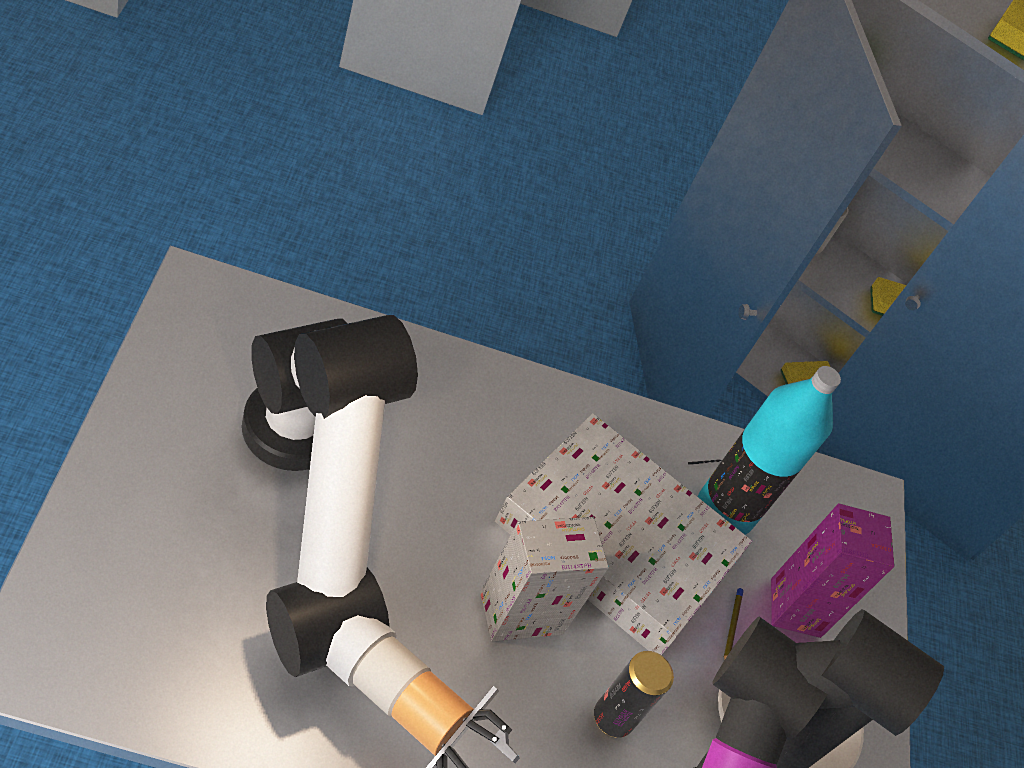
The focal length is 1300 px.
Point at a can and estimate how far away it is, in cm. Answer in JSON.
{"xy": [633, 694], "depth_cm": 145.5}
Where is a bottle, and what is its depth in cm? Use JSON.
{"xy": [772, 450], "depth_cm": 161.4}
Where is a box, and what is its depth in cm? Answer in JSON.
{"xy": [832, 570], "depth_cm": 157.7}
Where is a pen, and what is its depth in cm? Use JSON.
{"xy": [733, 622], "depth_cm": 167.4}
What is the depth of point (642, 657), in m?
1.46
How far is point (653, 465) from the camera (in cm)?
172.1
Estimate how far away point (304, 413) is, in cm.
158.4
